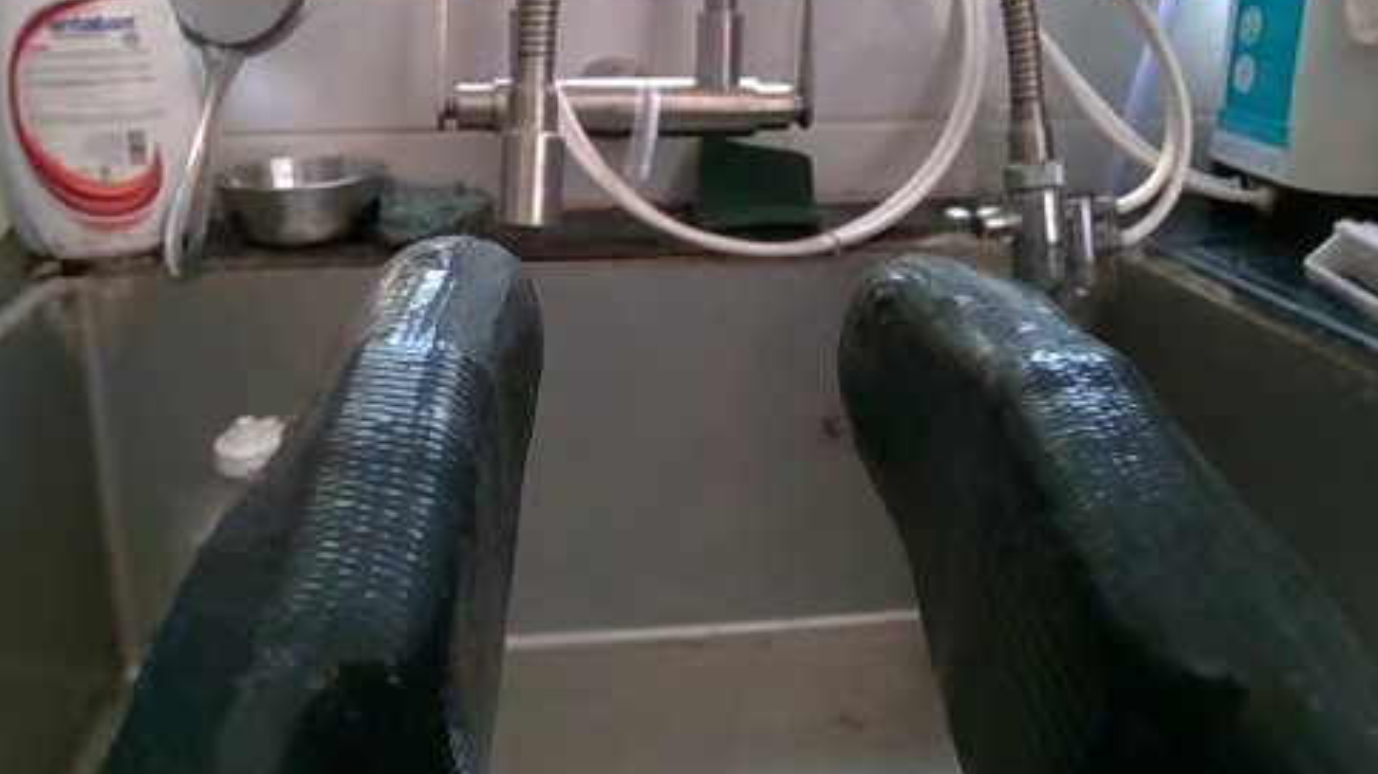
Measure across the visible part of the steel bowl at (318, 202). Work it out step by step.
Real span ~ 7.2 cm
Opposite edges: (223, 202), (377, 202)
Apparent span = 377 - 223 = 154 px
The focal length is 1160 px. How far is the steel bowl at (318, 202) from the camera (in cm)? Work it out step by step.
Distance from the camera = focal length * real span / apparent span = 1160 * 7.2 / 154 = 54.2 cm
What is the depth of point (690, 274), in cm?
57.5
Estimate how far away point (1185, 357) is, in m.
0.52
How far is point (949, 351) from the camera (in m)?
0.08
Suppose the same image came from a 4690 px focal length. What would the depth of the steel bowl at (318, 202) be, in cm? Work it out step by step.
Distance from the camera = focal length * real span / apparent span = 4690 * 7.2 / 154 = 219.3 cm
